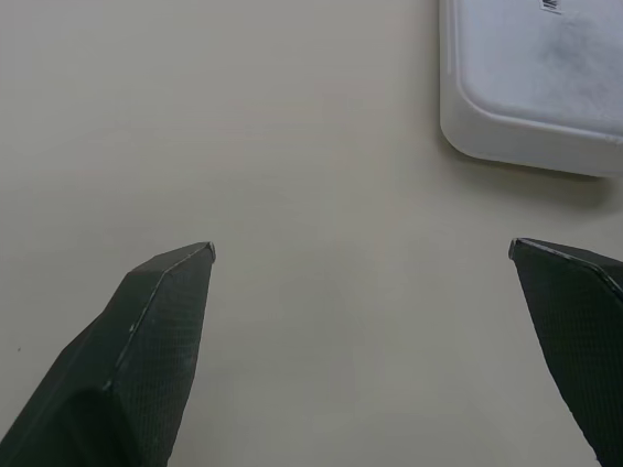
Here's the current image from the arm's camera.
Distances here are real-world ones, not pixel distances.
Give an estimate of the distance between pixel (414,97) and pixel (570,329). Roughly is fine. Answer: The Euclidean distance from pixel (414,97) to pixel (570,329) measures 12 cm.
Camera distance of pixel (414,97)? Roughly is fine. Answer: The distance between the camera and pixel (414,97) comes out to 18 cm.
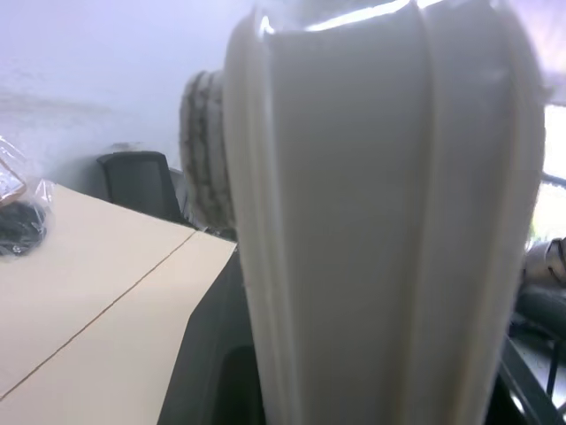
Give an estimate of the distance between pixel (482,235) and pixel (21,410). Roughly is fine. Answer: The Euclidean distance from pixel (482,235) to pixel (21,410) measures 37 cm.
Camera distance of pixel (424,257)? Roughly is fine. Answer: The distance between the camera and pixel (424,257) comes out to 5 cm.
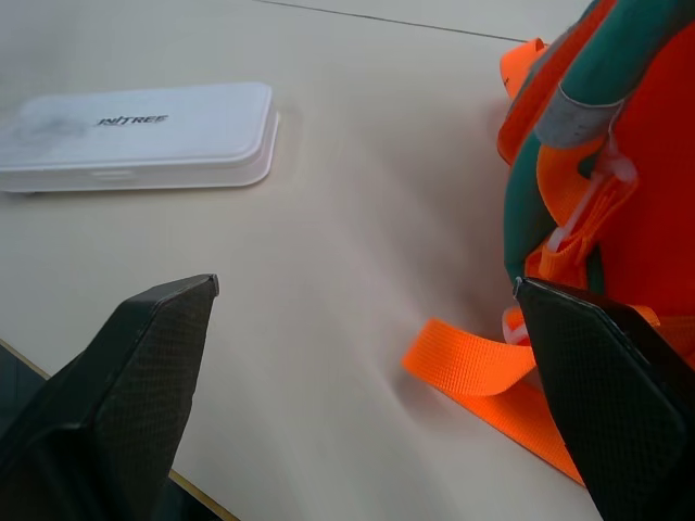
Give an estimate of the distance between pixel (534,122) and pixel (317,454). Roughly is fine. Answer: The Euclidean distance from pixel (534,122) to pixel (317,454) measures 14 cm.
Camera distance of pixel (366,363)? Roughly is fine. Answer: The distance between the camera and pixel (366,363) comes out to 18 cm.
